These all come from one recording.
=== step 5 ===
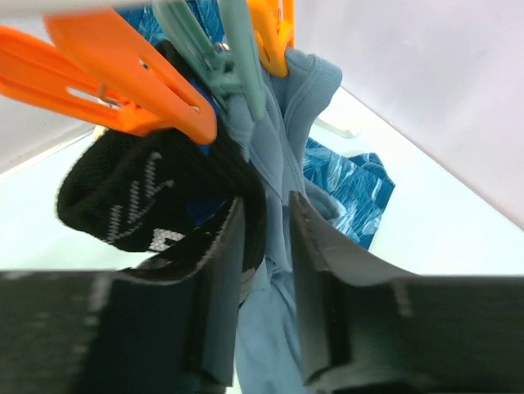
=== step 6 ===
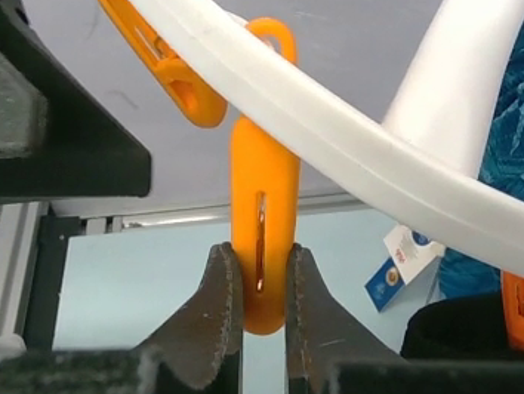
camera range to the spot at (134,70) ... 0.533 m
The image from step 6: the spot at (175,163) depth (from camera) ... 0.622 m
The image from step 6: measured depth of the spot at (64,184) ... 0.175 m
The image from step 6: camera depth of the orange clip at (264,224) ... 0.139 m
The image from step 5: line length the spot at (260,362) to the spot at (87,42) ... 0.341 m
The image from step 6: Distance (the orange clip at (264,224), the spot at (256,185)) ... 0.010 m
